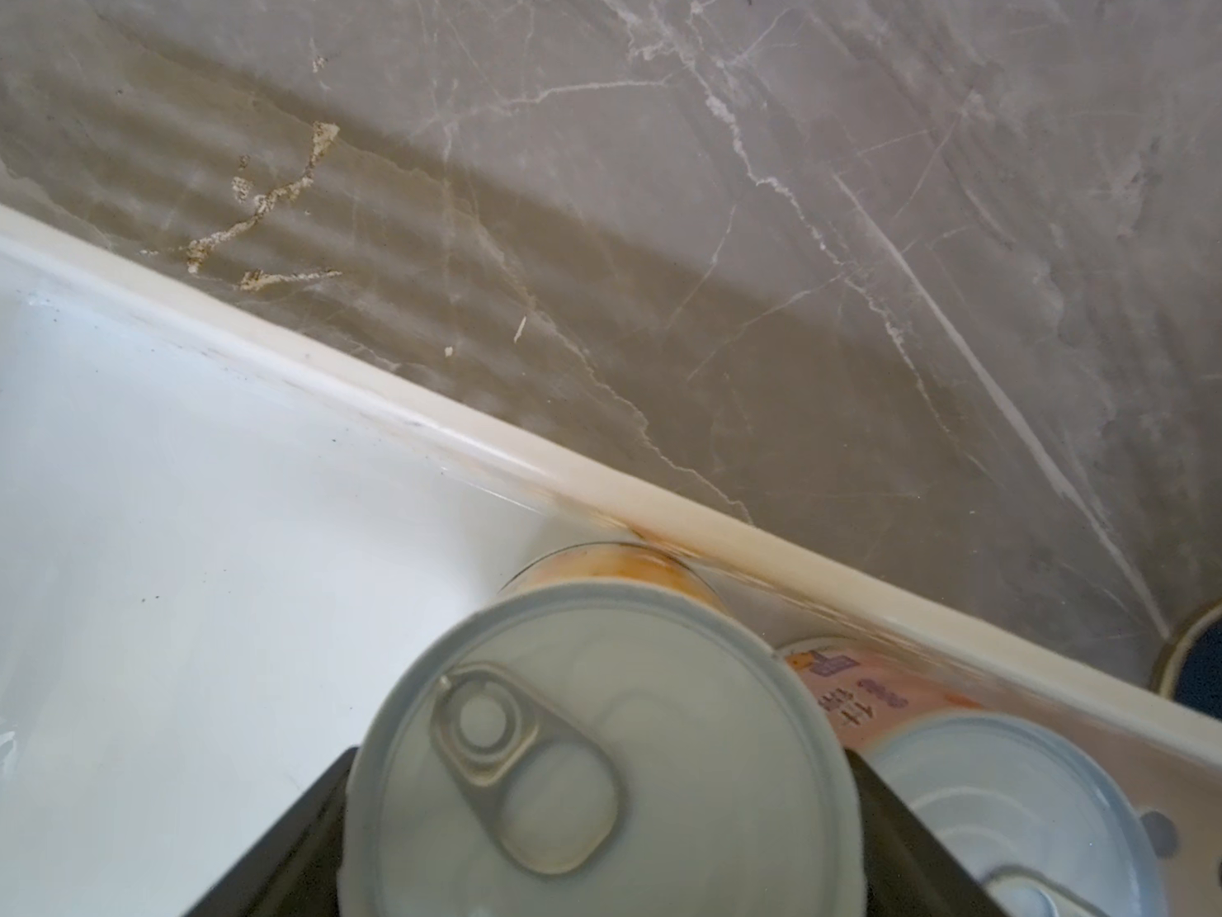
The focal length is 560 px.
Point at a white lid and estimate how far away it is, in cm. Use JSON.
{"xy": [669, 816], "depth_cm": 8.0}
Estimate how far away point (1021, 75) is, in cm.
19.4
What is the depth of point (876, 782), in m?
0.08
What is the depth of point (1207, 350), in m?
0.19
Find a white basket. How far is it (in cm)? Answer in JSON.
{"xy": [163, 524], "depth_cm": 16.4}
